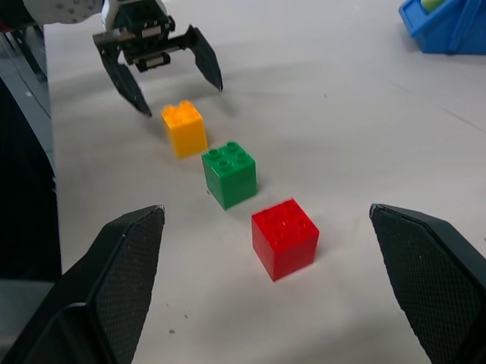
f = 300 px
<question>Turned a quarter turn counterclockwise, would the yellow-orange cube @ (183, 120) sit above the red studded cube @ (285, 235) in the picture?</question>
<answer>no</answer>
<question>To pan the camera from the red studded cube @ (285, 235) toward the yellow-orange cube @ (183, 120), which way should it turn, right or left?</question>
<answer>left</answer>
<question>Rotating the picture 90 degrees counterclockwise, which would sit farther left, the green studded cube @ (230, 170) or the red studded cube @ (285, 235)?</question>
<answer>the green studded cube</answer>
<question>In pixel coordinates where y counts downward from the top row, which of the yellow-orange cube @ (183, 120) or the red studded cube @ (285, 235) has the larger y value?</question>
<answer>the red studded cube</answer>
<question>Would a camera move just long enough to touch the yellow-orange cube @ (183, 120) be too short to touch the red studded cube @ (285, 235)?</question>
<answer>no</answer>
